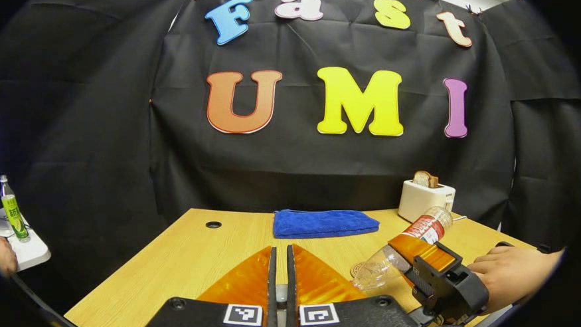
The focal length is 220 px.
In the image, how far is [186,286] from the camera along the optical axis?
0.31 m

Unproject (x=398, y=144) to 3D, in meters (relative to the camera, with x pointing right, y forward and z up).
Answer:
(0.407, 0.727, 0.080)

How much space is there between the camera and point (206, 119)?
76.2cm

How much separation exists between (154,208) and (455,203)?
1312 millimetres

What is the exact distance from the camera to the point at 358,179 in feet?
2.45

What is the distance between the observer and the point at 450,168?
723 mm

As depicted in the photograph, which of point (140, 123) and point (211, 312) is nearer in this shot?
point (211, 312)

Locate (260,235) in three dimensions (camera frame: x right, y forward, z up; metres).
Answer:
(-0.087, 0.590, -0.242)

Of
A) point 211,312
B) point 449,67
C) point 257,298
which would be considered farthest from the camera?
point 449,67

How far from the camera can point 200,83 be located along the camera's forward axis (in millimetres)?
769

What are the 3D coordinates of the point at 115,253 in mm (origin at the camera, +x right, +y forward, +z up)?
(-674, 539, -401)

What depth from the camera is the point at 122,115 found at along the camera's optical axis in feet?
1.97

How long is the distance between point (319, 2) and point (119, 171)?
48.33 inches

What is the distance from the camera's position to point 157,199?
76.5 cm

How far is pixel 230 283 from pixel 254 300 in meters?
0.02

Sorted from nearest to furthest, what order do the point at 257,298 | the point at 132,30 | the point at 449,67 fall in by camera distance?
the point at 257,298 → the point at 132,30 → the point at 449,67

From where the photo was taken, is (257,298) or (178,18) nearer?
(257,298)

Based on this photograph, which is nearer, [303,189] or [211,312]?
[211,312]

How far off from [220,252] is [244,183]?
349 mm

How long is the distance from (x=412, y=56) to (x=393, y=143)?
48.7cm

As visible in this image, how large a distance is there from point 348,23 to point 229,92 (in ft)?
2.14

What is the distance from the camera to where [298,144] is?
75.3cm

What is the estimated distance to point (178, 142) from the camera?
754 millimetres
